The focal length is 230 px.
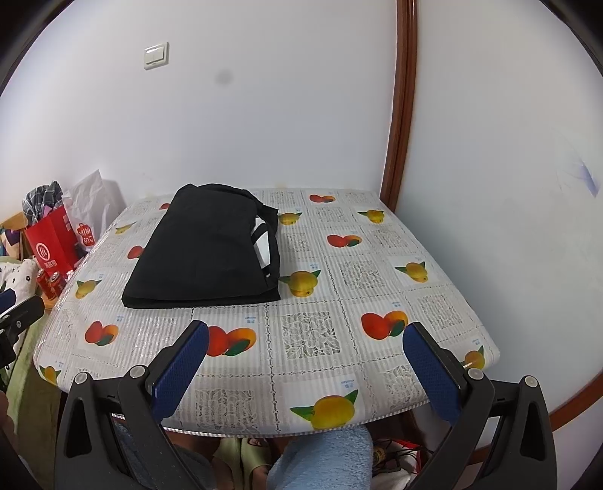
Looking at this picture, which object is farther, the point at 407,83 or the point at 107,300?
the point at 407,83

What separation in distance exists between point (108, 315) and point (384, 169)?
95.6cm

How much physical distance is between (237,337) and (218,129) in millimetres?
643

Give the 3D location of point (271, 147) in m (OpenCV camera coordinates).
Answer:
(-0.111, -0.361, 0.712)

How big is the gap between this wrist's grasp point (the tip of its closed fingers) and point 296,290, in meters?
0.293

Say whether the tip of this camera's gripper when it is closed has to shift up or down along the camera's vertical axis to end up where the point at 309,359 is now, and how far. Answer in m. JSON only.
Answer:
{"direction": "down", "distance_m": 0.112}

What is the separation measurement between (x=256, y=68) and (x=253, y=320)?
0.713 metres

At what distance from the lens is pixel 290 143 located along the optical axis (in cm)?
71.4

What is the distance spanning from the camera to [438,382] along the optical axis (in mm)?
76

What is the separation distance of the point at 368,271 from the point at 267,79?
2.099 ft

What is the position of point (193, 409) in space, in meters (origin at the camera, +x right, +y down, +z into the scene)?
(-0.149, 0.204, 0.235)

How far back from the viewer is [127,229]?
1.853ft

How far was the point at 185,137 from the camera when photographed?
0.632 metres

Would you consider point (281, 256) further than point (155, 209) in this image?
No

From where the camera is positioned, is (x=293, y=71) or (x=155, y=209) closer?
(x=293, y=71)

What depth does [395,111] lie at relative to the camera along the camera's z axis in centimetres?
65.7

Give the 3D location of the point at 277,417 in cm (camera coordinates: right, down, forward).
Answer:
(-3.5, 20.3, 24.2)

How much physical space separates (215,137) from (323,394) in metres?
0.762

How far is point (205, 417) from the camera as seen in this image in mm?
229

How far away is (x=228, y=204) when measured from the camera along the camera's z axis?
1.750 feet

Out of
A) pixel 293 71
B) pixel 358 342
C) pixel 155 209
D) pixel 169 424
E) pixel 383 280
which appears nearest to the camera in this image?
pixel 169 424

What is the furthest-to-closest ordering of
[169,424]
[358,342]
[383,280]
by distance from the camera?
1. [383,280]
2. [358,342]
3. [169,424]

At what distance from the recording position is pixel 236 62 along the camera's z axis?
0.514 metres

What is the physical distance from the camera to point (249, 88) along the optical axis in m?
0.577

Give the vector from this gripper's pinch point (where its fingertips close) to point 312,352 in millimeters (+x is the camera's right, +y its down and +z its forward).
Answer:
(10, 105, 194)

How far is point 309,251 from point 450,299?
319 millimetres

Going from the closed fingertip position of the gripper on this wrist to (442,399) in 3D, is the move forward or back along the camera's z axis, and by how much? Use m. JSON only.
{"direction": "back", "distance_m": 0.058}
